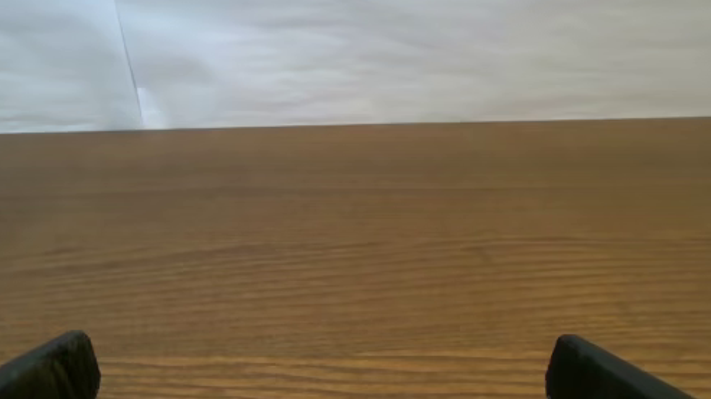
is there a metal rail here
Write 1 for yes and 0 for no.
0
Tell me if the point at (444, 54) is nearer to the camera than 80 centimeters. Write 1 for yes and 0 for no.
1
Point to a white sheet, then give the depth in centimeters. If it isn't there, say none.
(439, 36), 58.6 centimeters
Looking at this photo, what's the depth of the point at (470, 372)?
30.1 centimeters
